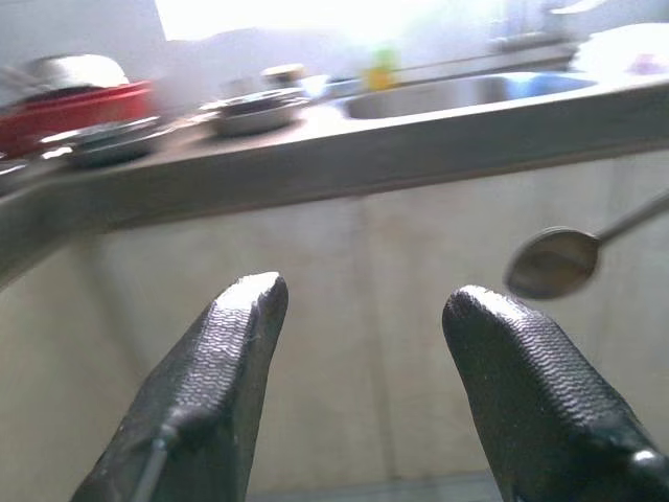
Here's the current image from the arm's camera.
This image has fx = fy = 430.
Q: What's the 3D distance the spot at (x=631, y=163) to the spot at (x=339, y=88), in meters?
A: 0.610
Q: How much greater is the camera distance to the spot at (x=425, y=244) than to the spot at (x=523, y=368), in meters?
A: 0.575
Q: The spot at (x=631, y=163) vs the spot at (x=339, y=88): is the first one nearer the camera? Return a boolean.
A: true
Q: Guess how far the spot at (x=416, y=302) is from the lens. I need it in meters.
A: 0.693
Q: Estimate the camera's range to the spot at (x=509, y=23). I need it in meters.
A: 0.909
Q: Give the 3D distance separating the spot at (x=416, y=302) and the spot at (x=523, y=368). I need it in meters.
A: 0.637
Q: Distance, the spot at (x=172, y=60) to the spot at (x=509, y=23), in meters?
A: 0.768
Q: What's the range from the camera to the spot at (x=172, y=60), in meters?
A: 1.010
